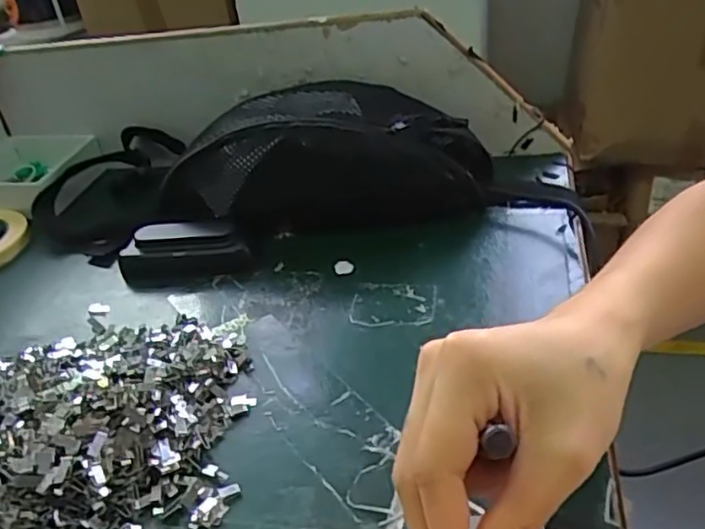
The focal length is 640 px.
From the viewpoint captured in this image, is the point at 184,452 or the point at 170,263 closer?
the point at 184,452

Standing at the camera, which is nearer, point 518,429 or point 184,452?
point 518,429

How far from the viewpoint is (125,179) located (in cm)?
63.1

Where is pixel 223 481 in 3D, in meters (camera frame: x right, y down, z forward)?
(-0.066, 0.111, 0.327)

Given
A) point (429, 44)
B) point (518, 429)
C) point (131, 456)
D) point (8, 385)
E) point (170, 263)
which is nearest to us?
point (518, 429)

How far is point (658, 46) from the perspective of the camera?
3.934 feet

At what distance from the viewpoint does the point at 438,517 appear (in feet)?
0.713

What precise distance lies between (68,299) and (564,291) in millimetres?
365

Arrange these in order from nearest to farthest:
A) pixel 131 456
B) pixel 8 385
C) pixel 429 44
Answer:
pixel 131 456
pixel 8 385
pixel 429 44

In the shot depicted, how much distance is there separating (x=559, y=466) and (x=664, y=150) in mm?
1257

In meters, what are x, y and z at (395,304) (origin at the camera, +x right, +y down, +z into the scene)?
(0.029, 0.027, 0.430)

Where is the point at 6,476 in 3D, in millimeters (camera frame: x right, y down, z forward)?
(-171, 105, 315)

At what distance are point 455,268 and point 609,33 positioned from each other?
3.292 feet

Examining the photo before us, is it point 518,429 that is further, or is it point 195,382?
point 195,382

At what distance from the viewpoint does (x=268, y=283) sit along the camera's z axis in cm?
47.3

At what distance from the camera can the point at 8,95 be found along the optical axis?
668 millimetres

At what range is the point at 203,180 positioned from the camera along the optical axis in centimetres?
50.9

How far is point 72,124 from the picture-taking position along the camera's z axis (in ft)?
2.231

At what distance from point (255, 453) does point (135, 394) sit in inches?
3.08

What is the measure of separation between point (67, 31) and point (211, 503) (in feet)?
5.149

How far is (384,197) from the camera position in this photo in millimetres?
509

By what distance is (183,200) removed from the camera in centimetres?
51.2

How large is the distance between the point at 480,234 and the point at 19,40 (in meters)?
1.559
